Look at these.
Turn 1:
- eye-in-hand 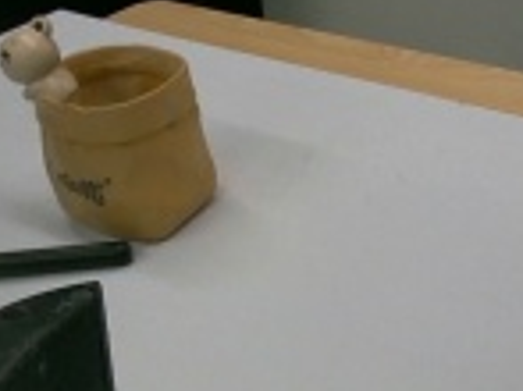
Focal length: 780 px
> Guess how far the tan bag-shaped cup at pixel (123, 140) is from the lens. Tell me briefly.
Somewhere near 374mm.
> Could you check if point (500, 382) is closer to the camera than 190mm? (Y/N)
N
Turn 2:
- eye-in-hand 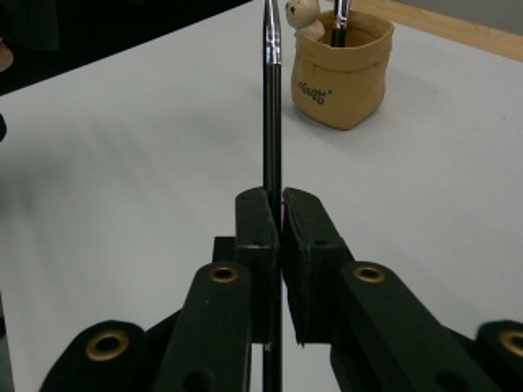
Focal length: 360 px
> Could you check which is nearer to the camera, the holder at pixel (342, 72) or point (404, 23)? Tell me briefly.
the holder at pixel (342, 72)
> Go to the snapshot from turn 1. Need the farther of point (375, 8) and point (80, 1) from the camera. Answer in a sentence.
That's point (375, 8).
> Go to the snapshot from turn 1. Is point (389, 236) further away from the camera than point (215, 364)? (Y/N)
Y
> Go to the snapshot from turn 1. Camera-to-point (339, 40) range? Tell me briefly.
Approximately 637mm.
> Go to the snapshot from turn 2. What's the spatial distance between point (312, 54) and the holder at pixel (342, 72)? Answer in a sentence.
The distance is about 28mm.
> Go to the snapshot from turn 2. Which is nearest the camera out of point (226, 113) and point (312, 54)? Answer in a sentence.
Point (312, 54) is in front.
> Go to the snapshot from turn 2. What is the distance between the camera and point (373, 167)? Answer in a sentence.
It's 287mm away.
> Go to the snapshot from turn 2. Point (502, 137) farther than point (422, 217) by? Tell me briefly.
Around 45mm deeper.
